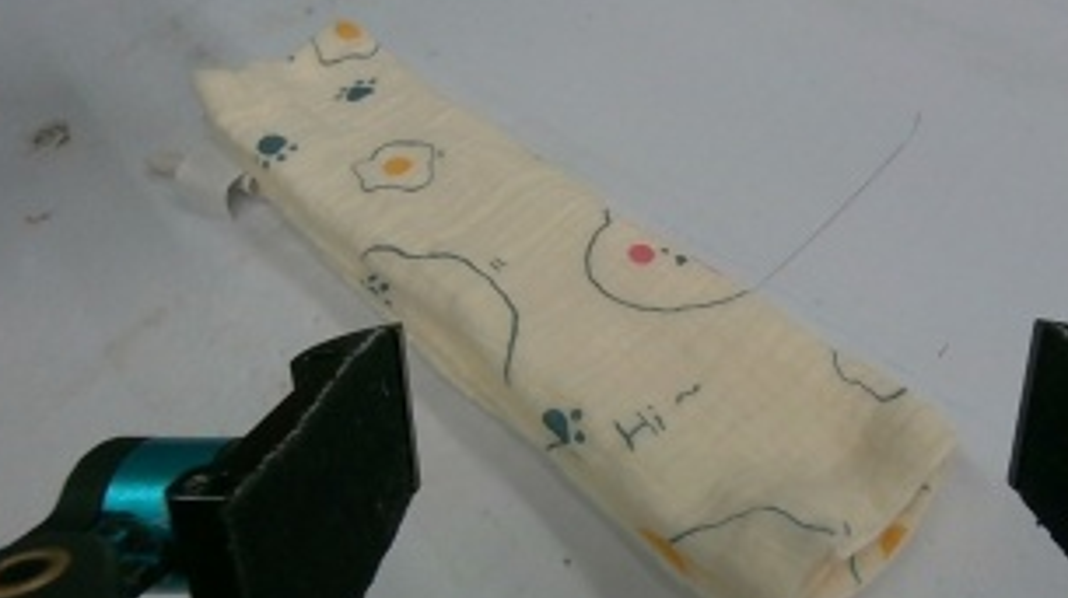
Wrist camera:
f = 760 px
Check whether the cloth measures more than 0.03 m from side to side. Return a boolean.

True

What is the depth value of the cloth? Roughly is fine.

0.18 m.

